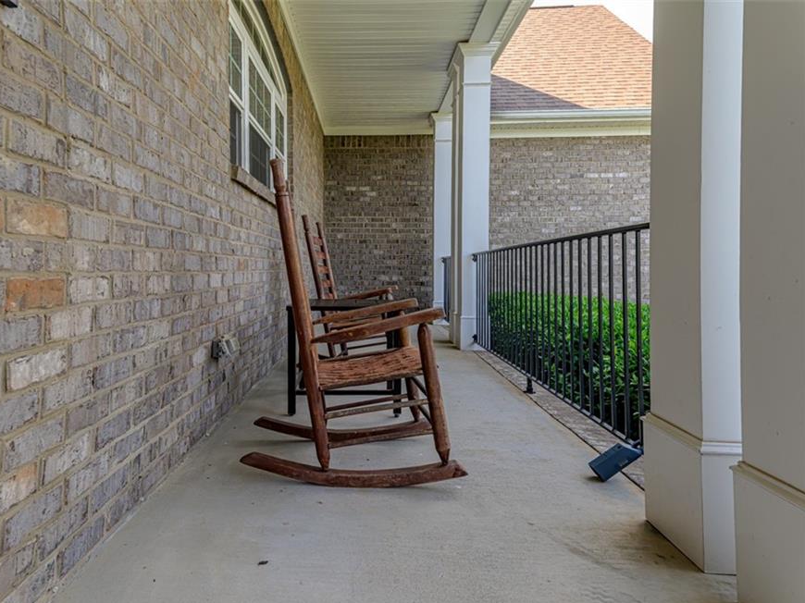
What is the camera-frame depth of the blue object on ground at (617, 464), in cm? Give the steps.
Edges: (596, 476), (640, 447)
Real size across the line of sight ≈ 18.4 cm
Size in the image = √((640 − 596)² + (476 − 447)²) = 53 px
Focal length ≈ 530 px
Depth = focal length × real size ÷ size in the image = 530 × 18.4 ÷ 53 = 184.0 cm
